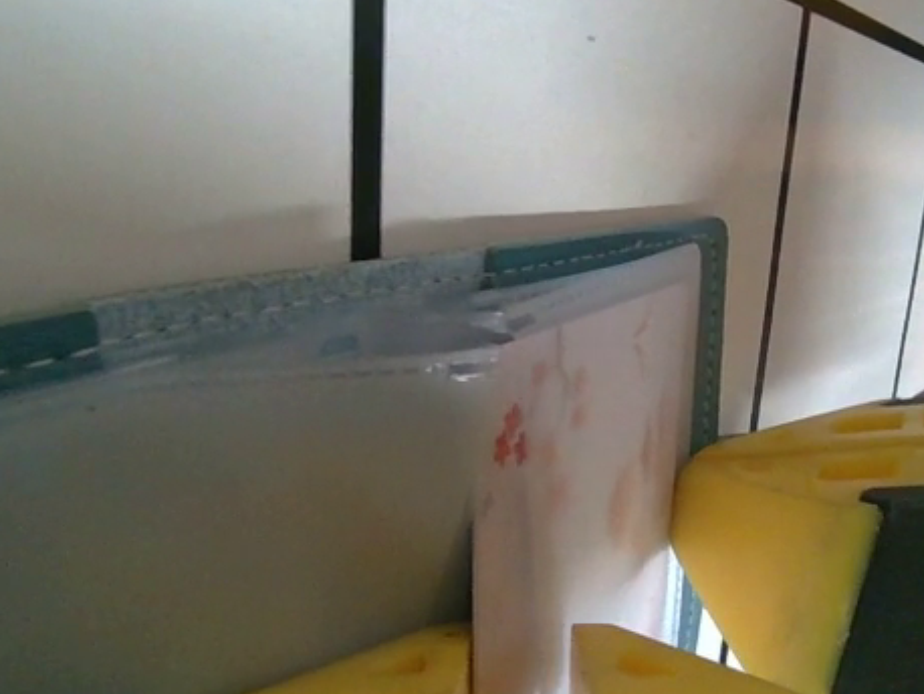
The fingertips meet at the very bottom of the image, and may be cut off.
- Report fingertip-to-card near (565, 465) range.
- About 2.4 cm
